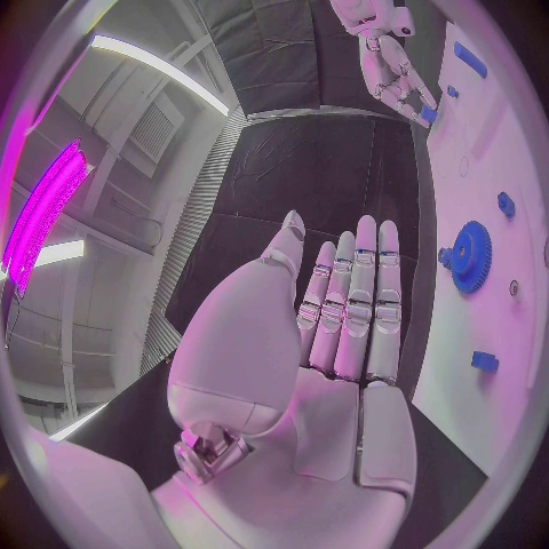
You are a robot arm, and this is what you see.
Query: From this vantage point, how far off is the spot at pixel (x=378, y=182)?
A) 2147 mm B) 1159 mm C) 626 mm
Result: C
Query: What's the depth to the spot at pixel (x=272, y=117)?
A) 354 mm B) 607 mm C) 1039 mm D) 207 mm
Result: C
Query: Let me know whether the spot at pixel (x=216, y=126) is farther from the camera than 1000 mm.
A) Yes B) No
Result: A
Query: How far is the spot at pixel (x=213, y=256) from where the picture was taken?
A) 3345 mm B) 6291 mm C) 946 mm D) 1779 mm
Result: C
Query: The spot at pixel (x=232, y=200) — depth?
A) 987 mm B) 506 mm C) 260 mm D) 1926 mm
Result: A
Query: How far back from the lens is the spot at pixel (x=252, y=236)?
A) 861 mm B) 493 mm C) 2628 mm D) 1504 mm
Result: A
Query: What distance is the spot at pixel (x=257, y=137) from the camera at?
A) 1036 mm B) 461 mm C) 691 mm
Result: A
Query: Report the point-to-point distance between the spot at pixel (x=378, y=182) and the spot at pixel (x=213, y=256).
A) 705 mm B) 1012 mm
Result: B
